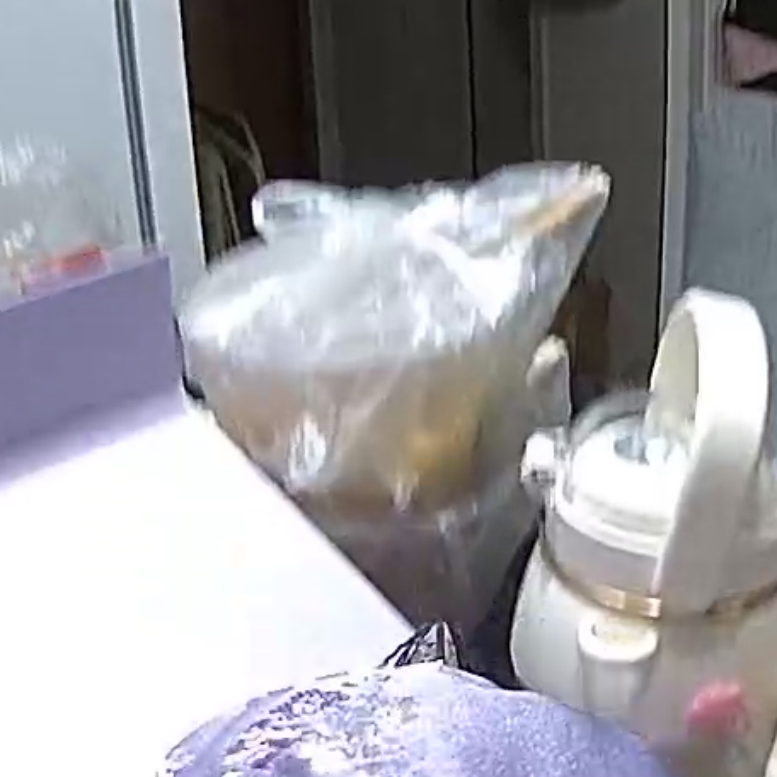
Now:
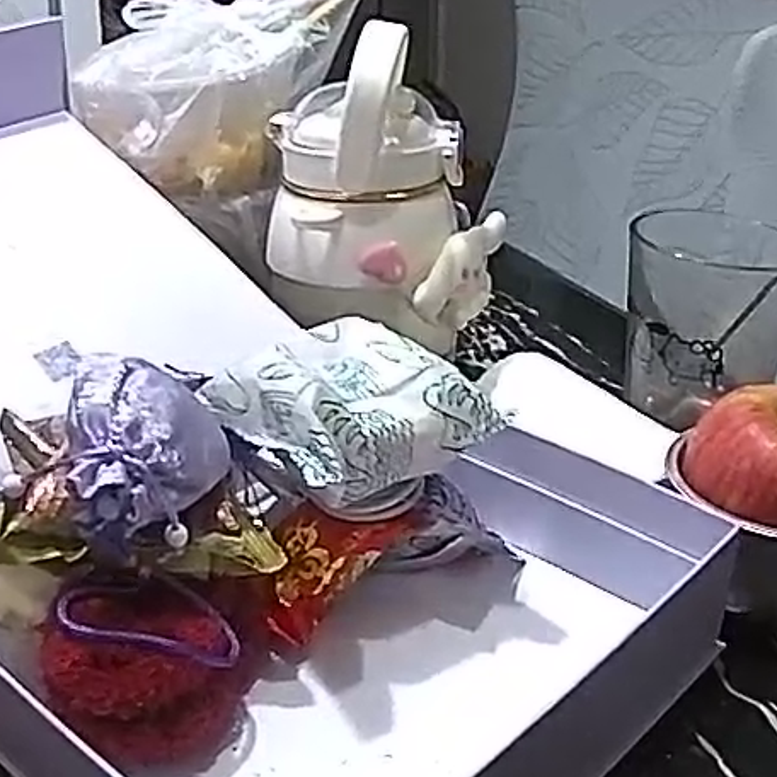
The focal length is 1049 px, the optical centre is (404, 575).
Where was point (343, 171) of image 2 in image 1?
[671, 580]
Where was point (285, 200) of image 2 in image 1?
[559, 592]
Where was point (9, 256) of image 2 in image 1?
[118, 716]
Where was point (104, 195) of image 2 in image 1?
[259, 568]
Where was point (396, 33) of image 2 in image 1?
[753, 337]
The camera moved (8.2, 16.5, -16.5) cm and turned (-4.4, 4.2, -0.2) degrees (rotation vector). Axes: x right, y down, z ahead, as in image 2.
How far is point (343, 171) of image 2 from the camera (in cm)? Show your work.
Match in image 1: (671, 580)
Lens distortion: too large to triangulate
Estimated depth ≈ 45.4 cm
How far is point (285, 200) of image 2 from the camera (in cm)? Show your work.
Match in image 1: (559, 592)
Lens distortion: too large to triangulate
Estimated depth ≈ 48.8 cm
